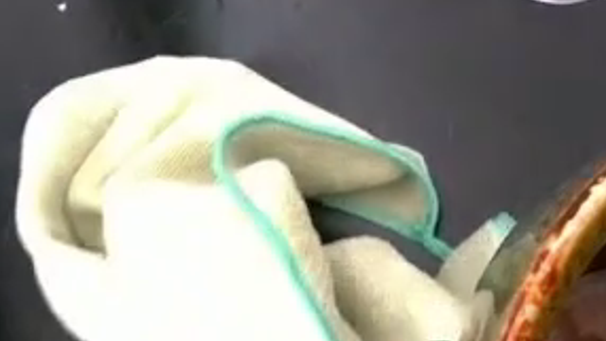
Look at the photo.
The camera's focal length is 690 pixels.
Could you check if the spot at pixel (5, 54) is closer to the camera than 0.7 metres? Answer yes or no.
yes
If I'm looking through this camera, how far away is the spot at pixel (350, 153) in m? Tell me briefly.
It's about 0.289 metres away.
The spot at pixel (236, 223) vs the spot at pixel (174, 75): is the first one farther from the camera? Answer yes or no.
no
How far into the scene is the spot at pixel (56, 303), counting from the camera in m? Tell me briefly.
The spot at pixel (56, 303) sits about 0.309 metres away.
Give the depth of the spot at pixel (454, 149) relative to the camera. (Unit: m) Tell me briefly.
Somewhere near 0.309 metres.
